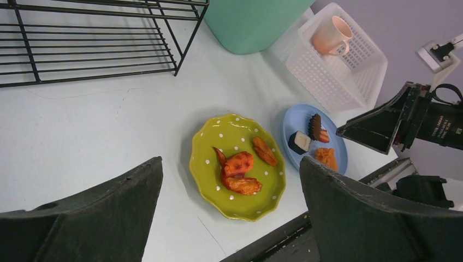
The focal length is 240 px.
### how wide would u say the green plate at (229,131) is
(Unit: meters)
roughly 0.191 m

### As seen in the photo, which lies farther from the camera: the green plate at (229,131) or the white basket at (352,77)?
the white basket

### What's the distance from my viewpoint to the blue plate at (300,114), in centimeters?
roughly 57.0 cm

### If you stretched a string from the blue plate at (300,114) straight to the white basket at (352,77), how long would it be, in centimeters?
roughly 35.2 cm

